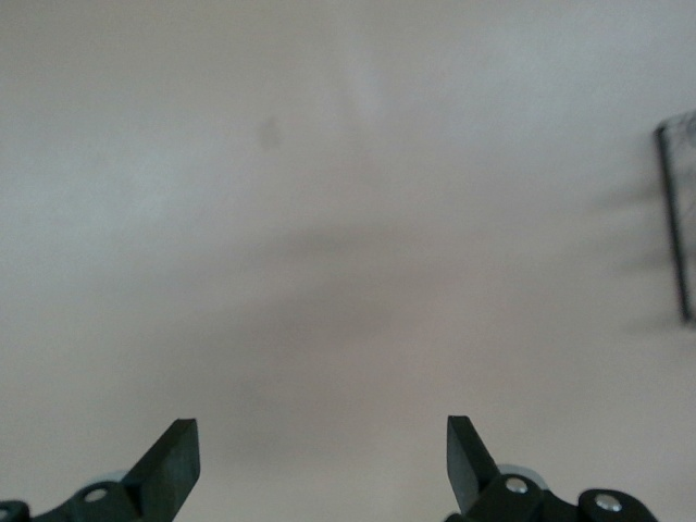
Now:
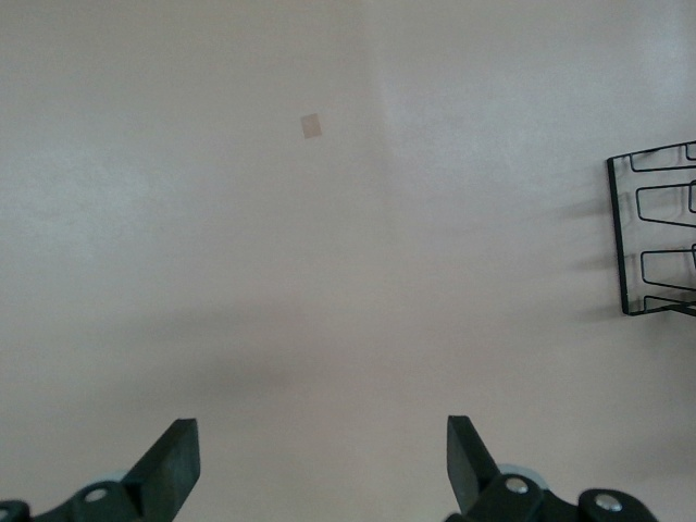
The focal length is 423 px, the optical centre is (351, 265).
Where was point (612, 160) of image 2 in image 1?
[663, 131]
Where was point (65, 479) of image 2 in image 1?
hidden
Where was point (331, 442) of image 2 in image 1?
[341, 470]
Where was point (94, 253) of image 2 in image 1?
[79, 297]
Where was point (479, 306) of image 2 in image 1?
[492, 324]
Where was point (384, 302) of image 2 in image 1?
[380, 327]
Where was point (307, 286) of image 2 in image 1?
[293, 315]
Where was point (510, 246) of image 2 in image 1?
[526, 251]
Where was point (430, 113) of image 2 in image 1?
[409, 99]
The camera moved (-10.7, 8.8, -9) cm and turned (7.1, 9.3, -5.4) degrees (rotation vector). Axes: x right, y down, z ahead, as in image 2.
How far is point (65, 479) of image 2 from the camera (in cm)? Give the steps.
In image 1: hidden, so can't triangulate
Depth by eye ~ 63.7 cm
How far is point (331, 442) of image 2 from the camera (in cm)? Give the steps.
In image 1: (341, 470)
Lens distortion: small
Without the rotation = (341, 470) rotated by (-7.1, -9.3, 5.4) degrees = (244, 539)
Disparity in y = 539 - 442 = 97 px
Pixels from centre = 539 - 265 = 274 px
Depth = (focal length * move down - pixels from centre * move ahead) / disparity = (423 * 8.8 - 274 * (-9)) / 97 = (3722.4 - (-2466)) / 97 = 6188.4 / 97 = 63.8 cm
